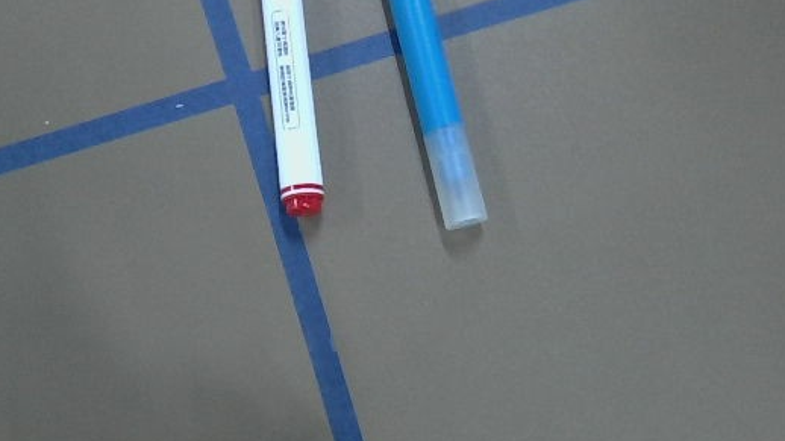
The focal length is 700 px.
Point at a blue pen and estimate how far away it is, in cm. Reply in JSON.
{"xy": [429, 76], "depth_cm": 25.4}
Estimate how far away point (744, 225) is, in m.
0.261
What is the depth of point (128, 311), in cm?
25.8
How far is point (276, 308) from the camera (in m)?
0.258
